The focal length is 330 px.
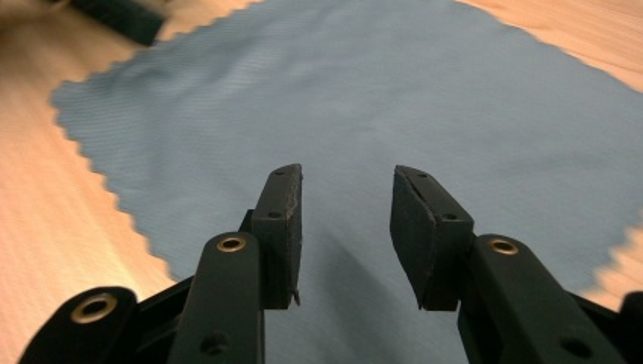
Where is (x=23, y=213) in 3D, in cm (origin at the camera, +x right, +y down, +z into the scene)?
(-12.6, 1.3, 13.9)

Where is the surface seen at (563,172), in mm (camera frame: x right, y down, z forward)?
(112, -4, 151)

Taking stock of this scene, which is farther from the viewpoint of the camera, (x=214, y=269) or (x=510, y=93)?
(x=510, y=93)

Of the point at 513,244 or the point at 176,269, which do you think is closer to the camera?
the point at 513,244

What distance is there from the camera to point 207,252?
6.5 centimetres

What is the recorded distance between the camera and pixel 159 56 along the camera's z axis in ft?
0.642

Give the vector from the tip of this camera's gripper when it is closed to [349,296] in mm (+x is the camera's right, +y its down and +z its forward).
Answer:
(2, 35, 8)

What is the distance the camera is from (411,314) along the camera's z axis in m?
0.117

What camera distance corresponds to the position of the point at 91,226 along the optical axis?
0.445 feet

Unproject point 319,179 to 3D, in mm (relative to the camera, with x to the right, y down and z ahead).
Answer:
(-1, -1, 147)

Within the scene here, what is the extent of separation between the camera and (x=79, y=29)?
0.693 ft

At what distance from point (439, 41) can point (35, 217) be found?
9.00 inches

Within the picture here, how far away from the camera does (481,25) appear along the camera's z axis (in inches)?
8.42

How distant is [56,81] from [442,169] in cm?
21.3

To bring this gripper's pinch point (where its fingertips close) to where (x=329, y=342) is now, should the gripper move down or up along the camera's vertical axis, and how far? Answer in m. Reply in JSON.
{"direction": "down", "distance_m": 0.048}

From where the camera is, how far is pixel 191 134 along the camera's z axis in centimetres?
16.3

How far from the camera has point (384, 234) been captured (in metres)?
0.133

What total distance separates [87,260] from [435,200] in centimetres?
13.2

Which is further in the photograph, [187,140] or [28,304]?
[187,140]

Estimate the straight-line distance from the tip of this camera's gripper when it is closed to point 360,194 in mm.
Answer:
32

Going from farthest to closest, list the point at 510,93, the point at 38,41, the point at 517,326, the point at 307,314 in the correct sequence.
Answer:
1. the point at 38,41
2. the point at 510,93
3. the point at 307,314
4. the point at 517,326

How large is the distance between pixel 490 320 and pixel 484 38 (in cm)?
19.8

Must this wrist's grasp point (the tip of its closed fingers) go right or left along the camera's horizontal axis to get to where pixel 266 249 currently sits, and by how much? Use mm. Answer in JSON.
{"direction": "left", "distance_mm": 21}

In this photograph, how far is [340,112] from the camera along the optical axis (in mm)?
170

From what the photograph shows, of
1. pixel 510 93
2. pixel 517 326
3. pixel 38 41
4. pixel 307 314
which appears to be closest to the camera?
pixel 517 326

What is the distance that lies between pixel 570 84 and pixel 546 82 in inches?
0.53

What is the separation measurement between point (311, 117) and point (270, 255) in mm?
108
